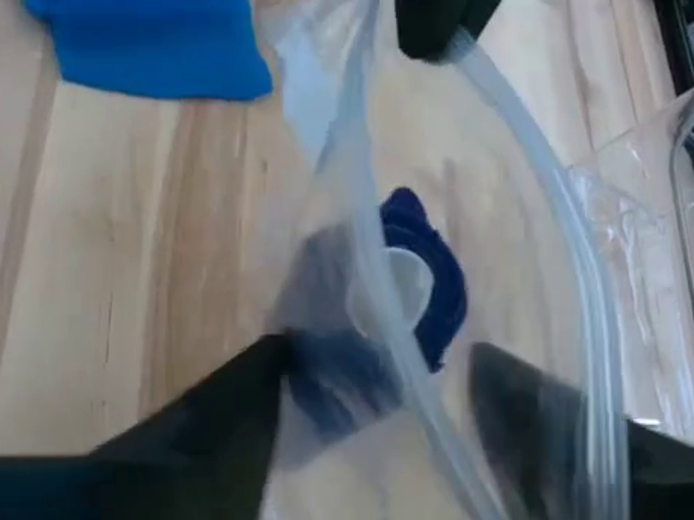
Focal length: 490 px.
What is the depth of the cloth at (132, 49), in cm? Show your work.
Real span: about 9.8 cm
Endpoints: (55, 49), (257, 49)
Apparent span = 257 - 55 = 202 px
Depth = focal length * real span / apparent span = 490 * 9.8 / 202 = 23.8 cm
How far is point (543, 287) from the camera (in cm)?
34.3
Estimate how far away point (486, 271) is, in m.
0.319
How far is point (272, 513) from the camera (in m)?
0.212
